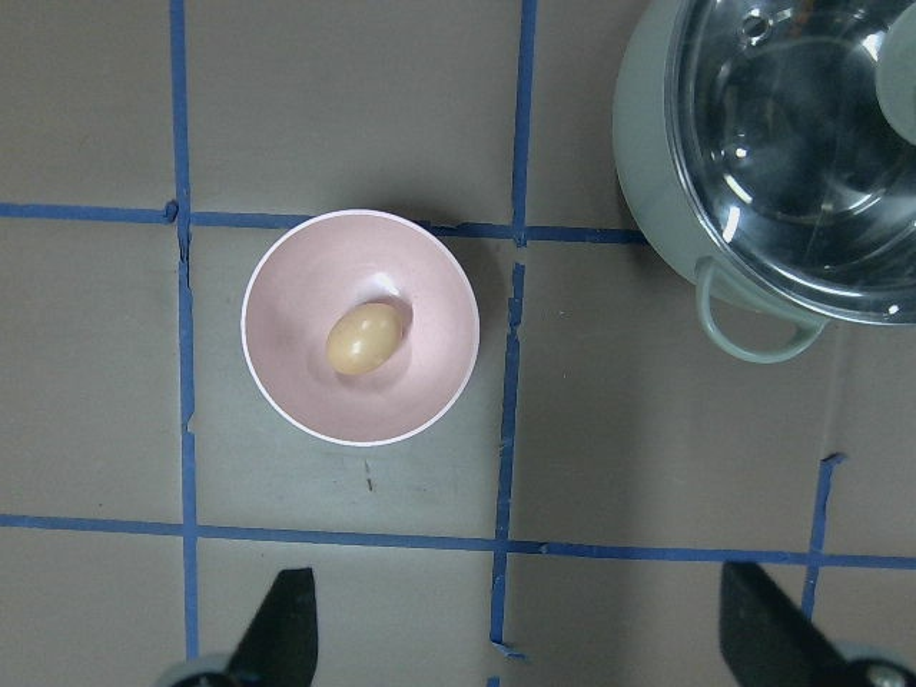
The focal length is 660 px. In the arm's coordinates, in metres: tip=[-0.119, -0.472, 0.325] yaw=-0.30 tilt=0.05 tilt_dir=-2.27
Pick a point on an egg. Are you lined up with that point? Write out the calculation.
Egg: at (364, 337)
Where the gripper would land: (488, 355)
Error right in the picture ≈ -0.084 m
Error up in the picture ≈ 0.020 m
Picture right, in the arm's axes = (cos(yaw), sin(yaw)) = (cos(-0.30), sin(-0.30)) = (0.955, -0.296)
Picture up, in the arm's axes = (-sin(yaw), cos(yaw)) = (0.296, 0.955)
Move = error right * picture right + error up * picture up = -0.084 * (0.955, -0.296) + 0.020 * (0.296, 0.955) = (-0.074, 0.044) m
New position = tip + move = (-0.119, -0.472) + (-0.074, 0.044) = (-0.193, -0.428) m
Length of the move = sqrt((-0.074)^2 + 0.044^2) = 0.086 m
Lined up (within 0.02 m)? 0.086 >= 0.02, so no
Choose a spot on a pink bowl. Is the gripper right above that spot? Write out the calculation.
Pink bowl: at (341, 261)
Where the gripper would land: (488, 355)
Error right in the picture ≈ -0.102 m
Error up in the picture ≈ 0.070 m
Picture right, in the arm's axes = (cos(yaw), sin(yaw)) = (cos(-0.30), sin(-0.30)) = (0.955, -0.296)
Picture up, in the arm's axes = (-sin(yaw), cos(yaw)) = (0.296, 0.955)
Move = error right * picture right + error up * picture up = -0.102 * (0.955, -0.296) + 0.070 * (0.296, 0.955) = (-0.077, 0.097) m
New position = tip + move = (-0.119, -0.472) + (-0.077, 0.097) = (-0.196, -0.375) m
Length of the move = sqrt((-0.077)^2 + 0.097^2) = 0.124 m
Lined up (within 0.02 m)? 0.124 >= 0.02, so no
